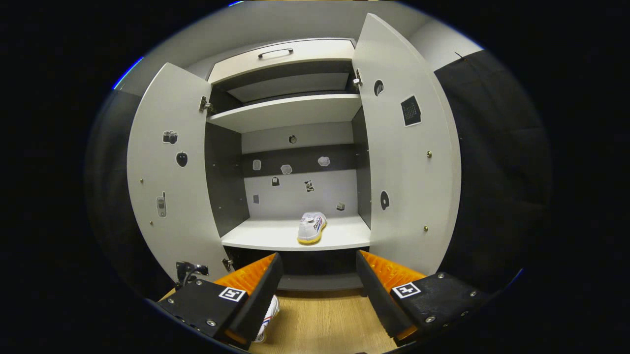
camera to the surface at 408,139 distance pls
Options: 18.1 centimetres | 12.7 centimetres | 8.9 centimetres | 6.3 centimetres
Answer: 18.1 centimetres
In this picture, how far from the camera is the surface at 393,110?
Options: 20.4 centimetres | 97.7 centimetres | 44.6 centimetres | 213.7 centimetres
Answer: 20.4 centimetres
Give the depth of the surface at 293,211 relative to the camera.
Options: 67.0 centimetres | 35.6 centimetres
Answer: 67.0 centimetres
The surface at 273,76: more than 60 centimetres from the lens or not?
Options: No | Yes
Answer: No
